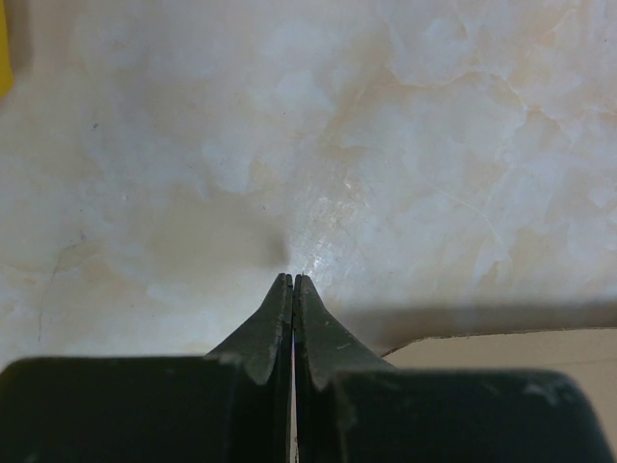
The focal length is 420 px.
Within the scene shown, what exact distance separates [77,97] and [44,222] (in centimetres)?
4.3

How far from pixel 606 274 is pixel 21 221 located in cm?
25.4

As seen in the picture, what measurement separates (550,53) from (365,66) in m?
0.075

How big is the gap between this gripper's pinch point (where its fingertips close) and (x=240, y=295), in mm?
26

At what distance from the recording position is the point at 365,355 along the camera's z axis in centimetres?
8.0

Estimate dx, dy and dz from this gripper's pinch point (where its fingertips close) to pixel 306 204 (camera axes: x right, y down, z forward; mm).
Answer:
(4, -30, 6)

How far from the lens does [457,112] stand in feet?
0.520

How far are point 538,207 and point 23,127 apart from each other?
0.649 feet

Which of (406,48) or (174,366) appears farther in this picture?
(406,48)

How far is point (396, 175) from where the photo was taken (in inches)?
6.34

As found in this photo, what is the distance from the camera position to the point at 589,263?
0.202 meters

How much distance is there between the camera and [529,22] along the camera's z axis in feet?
0.503

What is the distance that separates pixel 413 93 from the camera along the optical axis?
15.1cm

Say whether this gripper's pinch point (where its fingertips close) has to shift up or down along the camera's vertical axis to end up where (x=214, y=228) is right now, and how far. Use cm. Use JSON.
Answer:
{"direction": "up", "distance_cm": 2.1}

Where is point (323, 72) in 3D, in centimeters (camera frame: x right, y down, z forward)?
(0.5, -5.4, 14.1)

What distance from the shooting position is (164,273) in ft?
0.495

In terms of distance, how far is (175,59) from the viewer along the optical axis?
5.05 inches

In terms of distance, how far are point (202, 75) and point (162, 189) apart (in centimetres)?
4.0

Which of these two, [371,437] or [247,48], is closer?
[371,437]

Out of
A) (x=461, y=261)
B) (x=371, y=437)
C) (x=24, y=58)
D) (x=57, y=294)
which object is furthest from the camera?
(x=461, y=261)

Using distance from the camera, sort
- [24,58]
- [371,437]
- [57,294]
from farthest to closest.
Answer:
1. [57,294]
2. [24,58]
3. [371,437]

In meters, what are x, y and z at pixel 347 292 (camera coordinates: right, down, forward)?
(0.016, 0.025, 0.174)

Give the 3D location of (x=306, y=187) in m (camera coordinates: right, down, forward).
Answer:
(-0.001, -0.016, 0.153)

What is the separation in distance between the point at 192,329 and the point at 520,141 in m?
0.151

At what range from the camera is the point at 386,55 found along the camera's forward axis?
0.144 meters

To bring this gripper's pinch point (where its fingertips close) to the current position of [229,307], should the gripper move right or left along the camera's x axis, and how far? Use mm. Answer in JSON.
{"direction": "left", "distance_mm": 26}

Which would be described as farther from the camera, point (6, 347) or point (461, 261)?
point (461, 261)
